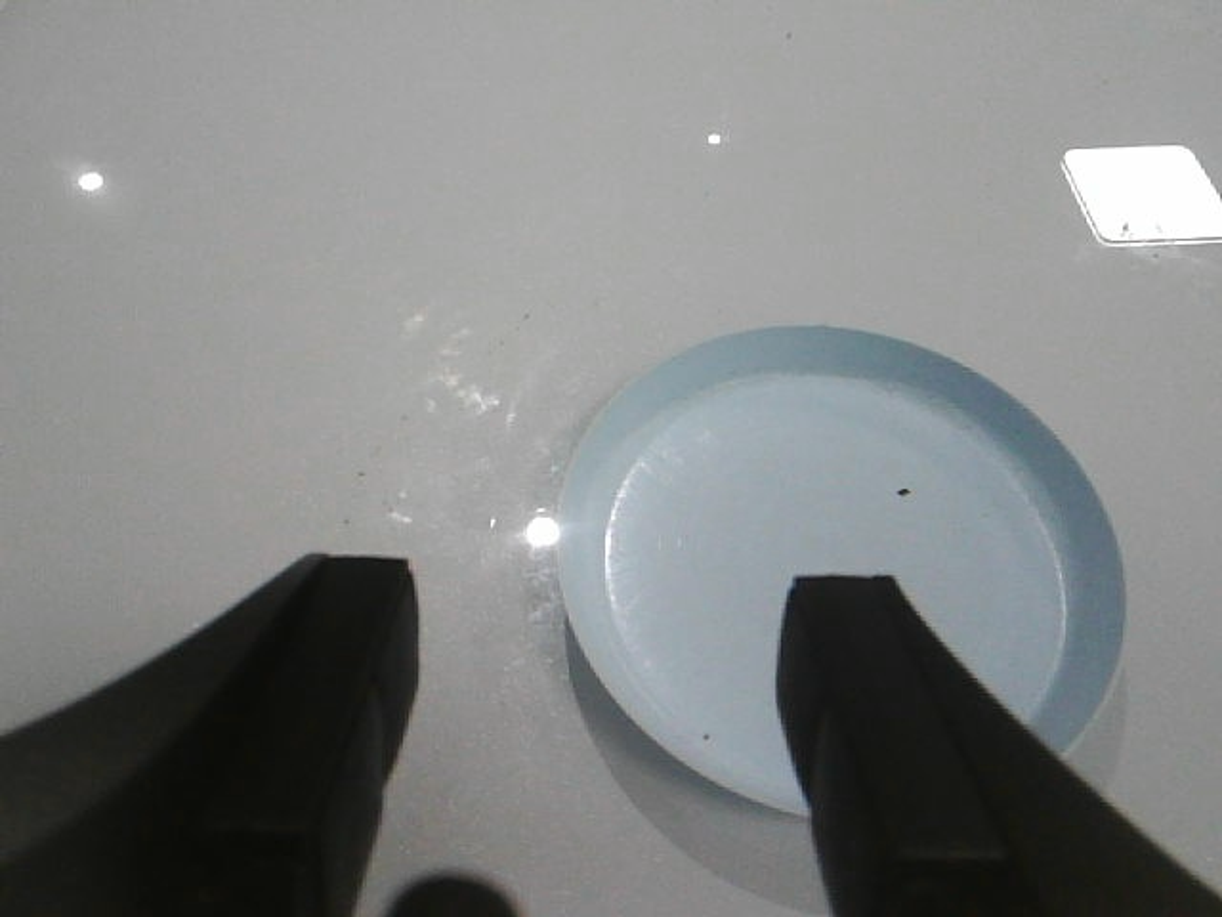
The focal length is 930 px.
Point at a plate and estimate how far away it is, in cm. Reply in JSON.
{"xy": [774, 457], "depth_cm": 35.5}
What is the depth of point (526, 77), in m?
0.517
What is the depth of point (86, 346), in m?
0.401
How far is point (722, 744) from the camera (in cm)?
28.9
